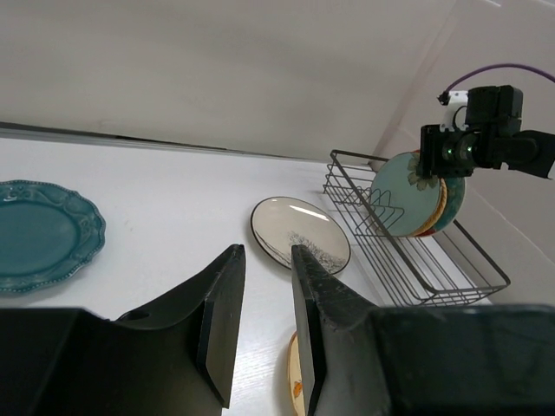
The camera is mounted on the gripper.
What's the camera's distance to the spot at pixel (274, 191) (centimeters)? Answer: It's about 78.0 cm away.
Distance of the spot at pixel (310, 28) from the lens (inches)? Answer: About 28.8 in from the camera.
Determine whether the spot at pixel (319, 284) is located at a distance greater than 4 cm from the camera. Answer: yep
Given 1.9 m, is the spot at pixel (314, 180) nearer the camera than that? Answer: yep
